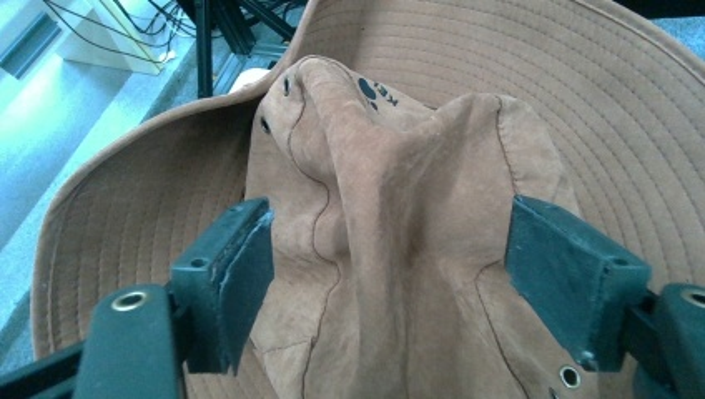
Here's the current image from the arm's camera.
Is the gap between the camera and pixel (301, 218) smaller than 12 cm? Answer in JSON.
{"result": false}
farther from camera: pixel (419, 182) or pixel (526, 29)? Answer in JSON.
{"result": "pixel (526, 29)"}
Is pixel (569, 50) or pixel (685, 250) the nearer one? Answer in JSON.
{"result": "pixel (685, 250)"}
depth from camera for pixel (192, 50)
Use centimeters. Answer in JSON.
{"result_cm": 148.4}
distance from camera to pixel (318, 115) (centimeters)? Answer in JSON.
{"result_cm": 14.0}
